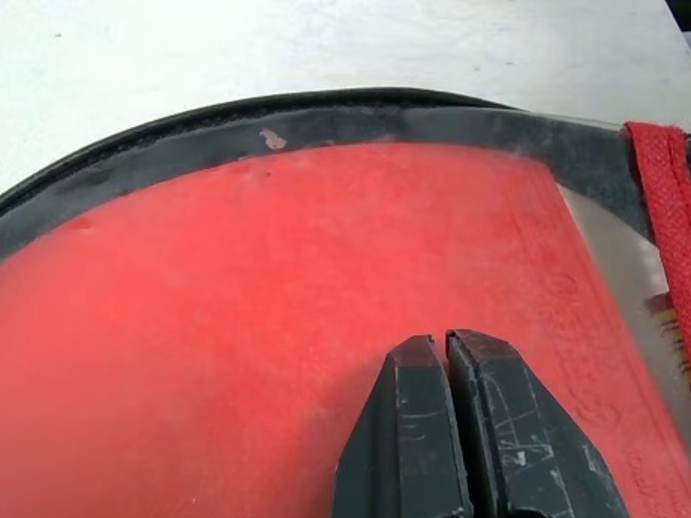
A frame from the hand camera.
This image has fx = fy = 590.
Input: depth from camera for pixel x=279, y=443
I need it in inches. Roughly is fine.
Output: 4
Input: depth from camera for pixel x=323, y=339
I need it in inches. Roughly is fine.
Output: 4
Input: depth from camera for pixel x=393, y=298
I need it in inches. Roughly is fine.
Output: 5
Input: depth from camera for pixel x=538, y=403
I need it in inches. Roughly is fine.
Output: 3
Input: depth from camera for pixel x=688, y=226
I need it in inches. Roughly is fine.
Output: 5
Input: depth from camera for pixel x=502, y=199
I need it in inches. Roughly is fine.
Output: 5
